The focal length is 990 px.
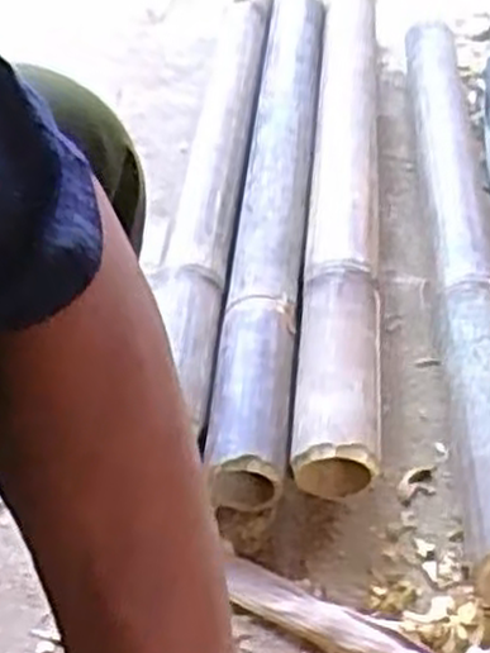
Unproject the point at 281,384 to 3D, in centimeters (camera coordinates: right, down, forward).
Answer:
(2.5, 3.9, 66.5)

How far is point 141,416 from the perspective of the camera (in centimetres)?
33.6

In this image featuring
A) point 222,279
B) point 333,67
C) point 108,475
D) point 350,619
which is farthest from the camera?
point 333,67

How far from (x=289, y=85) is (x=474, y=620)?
0.534 metres

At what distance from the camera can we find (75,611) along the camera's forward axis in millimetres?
351

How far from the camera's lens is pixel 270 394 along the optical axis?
657mm

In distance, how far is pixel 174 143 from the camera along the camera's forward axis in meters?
0.961

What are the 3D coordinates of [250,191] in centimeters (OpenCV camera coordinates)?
(0.5, -11.1, 82.6)

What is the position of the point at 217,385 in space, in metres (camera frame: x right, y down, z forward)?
(-0.018, 0.040, 0.672)

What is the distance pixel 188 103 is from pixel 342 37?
16.4cm

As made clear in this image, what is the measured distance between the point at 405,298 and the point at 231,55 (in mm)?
350

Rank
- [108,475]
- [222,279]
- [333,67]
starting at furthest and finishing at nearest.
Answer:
[333,67], [222,279], [108,475]

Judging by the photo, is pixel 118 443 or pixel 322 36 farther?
pixel 322 36

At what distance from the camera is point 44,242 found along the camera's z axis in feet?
1.015

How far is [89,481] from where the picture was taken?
13.08 inches

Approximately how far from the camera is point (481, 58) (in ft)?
3.429

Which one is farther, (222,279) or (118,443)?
(222,279)

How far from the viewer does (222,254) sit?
2.521 feet

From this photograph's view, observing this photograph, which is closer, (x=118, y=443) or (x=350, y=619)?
(x=118, y=443)

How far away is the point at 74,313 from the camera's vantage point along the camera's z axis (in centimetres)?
33.0

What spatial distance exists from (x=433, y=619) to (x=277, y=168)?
406 mm

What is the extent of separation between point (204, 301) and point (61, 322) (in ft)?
1.348

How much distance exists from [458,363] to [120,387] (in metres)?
0.388
